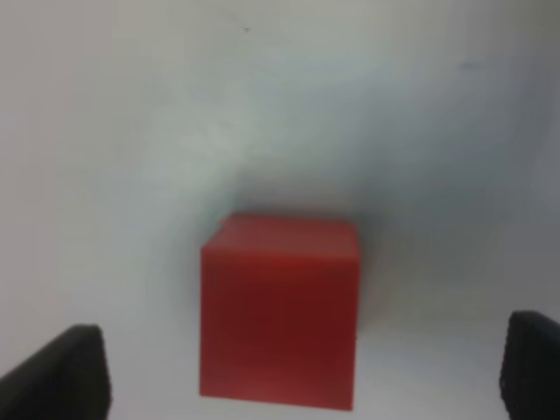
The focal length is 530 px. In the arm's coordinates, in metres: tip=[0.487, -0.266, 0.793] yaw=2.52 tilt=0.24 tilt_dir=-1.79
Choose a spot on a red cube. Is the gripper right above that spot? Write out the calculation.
Red cube: pixel (281, 306)
Where the gripper would land: (301, 324)
Error right in the image ≈ -0.005 m
Error up in the image ≈ 0.005 m
Image right, in the arm's axes = (cos(yaw), sin(yaw)) = (cos(2.52), sin(2.52)) = (-0.813, 0.582)
Image up, in the arm's axes = (-sin(yaw), cos(yaw)) = (-0.582, -0.813)
Move = error right × image right + error up × image up = -0.005 × (-0.813, 0.582) + 0.005 × (-0.582, -0.813) = (0.001, -0.007) m
New position = tip + move = (0.487, -0.266) + (0.001, -0.007) = (0.488, -0.273) m
Distance to move = √(0.001² + (-0.007)²) = 0.007 m
Lined up (within 0.02 m)? 0.007 < 0.02, so yes
